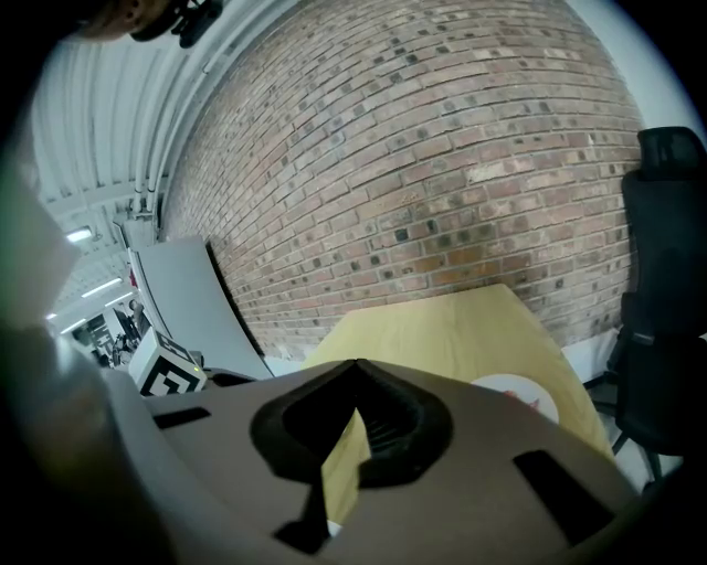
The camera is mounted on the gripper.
Less than 250 cm from the camera: is that where pixel (220, 294) is?
(A) No (B) Yes
(B)
Less than 51 cm from the camera: is that where pixel (470, 331) is?
(A) Yes (B) No
(A)
Less than 90 cm from the camera: is that where pixel (491, 213) is?
(A) No (B) Yes
(B)
Less than 220 cm from the camera: is that where pixel (217, 205) is?
(A) No (B) Yes
(B)
Less than 30 cm from the camera: is that where pixel (283, 246) is?
(A) Yes (B) No
(B)
